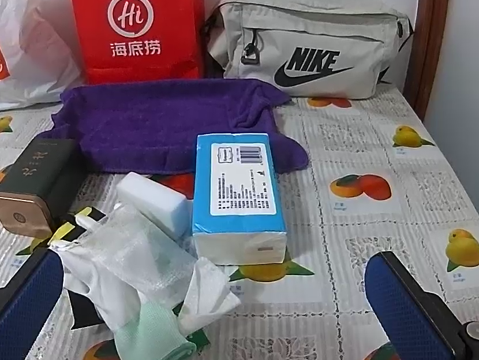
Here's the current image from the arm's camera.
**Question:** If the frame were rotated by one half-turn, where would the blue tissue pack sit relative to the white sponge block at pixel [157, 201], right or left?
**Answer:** left

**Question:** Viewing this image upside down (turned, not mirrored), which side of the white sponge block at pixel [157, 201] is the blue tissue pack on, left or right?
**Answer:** left

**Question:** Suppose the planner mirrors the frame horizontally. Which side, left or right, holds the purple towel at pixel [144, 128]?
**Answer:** right

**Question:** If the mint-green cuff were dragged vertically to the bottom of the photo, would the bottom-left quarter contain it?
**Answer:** yes

